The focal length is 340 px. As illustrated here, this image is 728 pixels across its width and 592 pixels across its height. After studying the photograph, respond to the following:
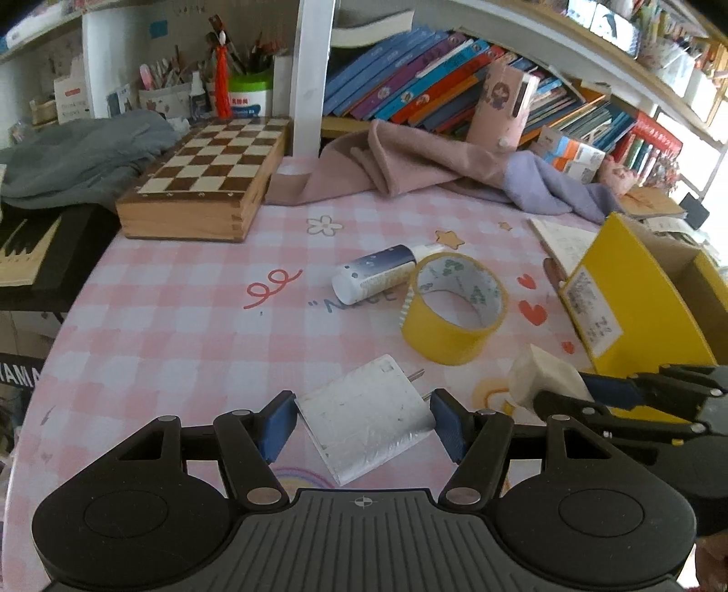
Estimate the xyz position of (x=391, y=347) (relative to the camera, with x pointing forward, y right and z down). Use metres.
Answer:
(0.268, 0.021, 0.026)

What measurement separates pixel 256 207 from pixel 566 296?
1.185ft

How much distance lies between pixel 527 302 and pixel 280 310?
0.814 ft

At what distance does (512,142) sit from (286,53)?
38.9cm

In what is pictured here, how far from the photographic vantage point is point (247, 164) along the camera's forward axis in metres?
0.338

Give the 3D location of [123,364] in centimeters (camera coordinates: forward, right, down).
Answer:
(21.4, -18.9, 3.9)

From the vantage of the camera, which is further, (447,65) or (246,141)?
(447,65)

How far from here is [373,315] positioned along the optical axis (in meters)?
0.287

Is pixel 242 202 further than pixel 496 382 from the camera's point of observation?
Yes

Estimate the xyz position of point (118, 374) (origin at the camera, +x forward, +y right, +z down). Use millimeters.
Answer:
(208, -190, 46)

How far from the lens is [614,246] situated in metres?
0.258

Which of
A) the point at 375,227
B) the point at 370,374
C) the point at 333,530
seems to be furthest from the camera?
the point at 375,227

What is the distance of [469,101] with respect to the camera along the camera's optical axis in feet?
1.587

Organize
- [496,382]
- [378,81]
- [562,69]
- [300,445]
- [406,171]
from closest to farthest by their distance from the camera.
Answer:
[300,445]
[496,382]
[406,171]
[378,81]
[562,69]

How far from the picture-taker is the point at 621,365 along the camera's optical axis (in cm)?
24.1

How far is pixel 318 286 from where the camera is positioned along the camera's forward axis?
0.299 m

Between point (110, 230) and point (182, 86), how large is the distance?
1.233ft

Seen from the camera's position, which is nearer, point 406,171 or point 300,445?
point 300,445

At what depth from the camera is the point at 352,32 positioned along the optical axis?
36.0 cm

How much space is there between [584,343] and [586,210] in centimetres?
35.5

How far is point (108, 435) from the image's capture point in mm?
177

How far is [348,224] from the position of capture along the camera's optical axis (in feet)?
1.206

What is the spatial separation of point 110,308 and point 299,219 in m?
0.220
